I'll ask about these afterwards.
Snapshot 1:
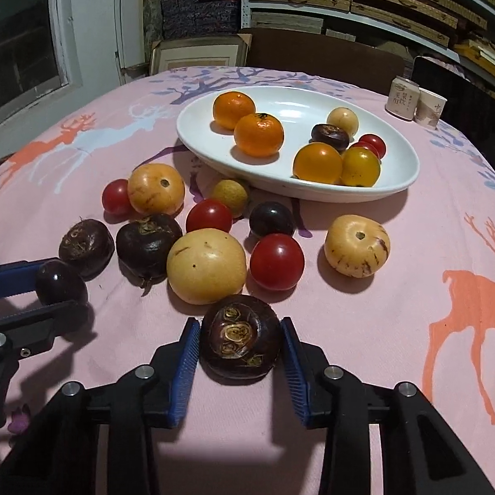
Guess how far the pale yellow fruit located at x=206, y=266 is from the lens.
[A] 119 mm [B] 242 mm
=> [A] 119 mm
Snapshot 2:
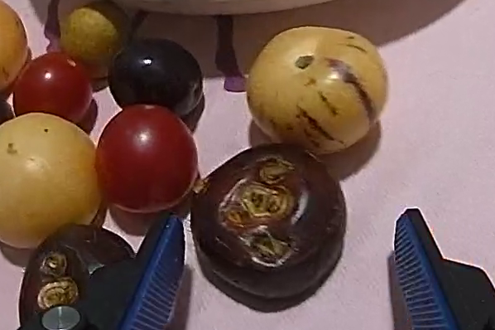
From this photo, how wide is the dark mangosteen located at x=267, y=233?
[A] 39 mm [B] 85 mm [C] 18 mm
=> [A] 39 mm
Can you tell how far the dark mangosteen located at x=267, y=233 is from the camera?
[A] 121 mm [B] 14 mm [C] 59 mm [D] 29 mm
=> [A] 121 mm
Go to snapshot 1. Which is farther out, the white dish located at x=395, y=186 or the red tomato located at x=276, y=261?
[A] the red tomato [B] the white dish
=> [B] the white dish
